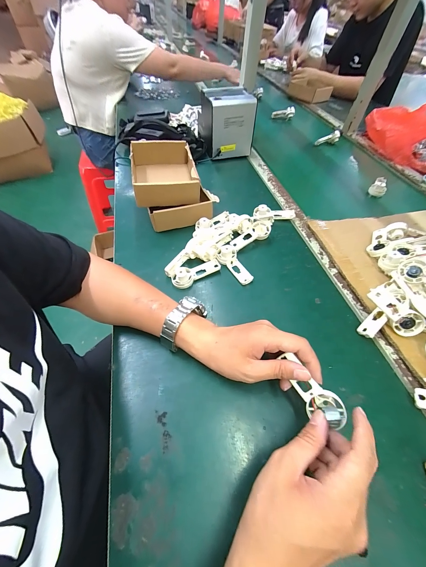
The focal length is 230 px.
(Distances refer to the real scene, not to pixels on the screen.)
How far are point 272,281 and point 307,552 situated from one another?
0.33 m

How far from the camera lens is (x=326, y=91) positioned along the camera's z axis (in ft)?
3.64

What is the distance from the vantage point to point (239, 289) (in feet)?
1.38

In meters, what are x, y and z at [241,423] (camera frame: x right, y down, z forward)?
(0.037, 0.179, 0.289)

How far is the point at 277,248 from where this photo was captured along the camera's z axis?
0.47 metres

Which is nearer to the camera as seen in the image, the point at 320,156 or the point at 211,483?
the point at 211,483

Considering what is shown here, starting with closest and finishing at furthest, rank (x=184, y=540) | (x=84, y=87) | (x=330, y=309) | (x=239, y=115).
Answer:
1. (x=184, y=540)
2. (x=330, y=309)
3. (x=239, y=115)
4. (x=84, y=87)

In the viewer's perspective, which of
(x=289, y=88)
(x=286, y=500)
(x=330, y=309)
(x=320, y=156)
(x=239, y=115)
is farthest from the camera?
(x=289, y=88)

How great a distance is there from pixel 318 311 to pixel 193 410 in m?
0.26

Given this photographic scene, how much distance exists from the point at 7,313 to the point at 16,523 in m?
0.17

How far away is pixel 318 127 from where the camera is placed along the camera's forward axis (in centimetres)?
97.2

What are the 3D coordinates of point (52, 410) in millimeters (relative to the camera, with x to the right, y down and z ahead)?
(-180, 142, 254)

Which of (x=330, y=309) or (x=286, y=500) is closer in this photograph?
(x=286, y=500)

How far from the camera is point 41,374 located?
0.24 meters

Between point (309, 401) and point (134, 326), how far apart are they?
252 mm

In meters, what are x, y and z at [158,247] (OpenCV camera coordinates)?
(-0.115, -0.075, 0.477)

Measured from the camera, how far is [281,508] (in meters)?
0.18

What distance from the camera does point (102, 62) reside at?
0.90 metres

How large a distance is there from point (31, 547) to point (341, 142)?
1229mm

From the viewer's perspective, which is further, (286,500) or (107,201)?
(107,201)

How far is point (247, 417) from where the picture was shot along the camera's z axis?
0.29 metres

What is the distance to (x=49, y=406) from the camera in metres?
0.25

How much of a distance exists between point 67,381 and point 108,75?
119.5cm
